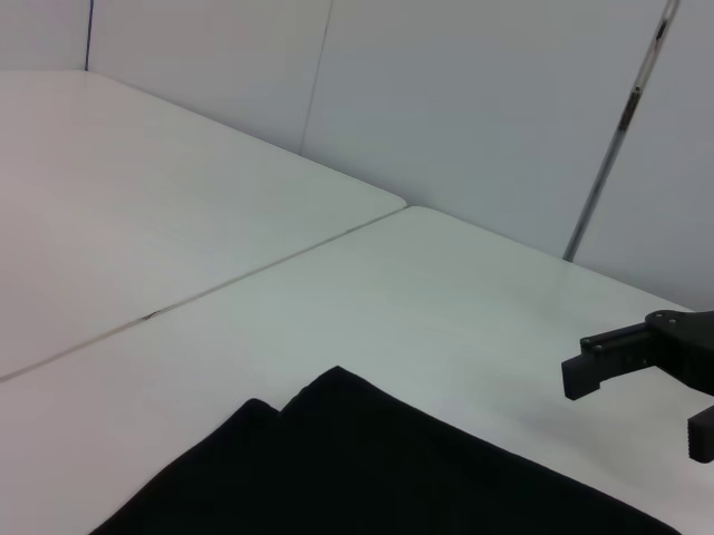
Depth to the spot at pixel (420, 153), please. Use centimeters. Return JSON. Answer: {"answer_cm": 84.8}
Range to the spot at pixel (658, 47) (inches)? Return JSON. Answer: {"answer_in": 27.4}
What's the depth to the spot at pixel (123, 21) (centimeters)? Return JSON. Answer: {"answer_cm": 98.7}
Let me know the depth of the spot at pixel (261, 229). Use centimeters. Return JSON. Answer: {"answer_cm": 66.0}
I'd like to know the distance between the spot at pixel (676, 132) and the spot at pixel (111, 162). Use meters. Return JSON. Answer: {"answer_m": 0.590}
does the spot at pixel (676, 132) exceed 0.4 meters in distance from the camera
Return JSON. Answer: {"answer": true}
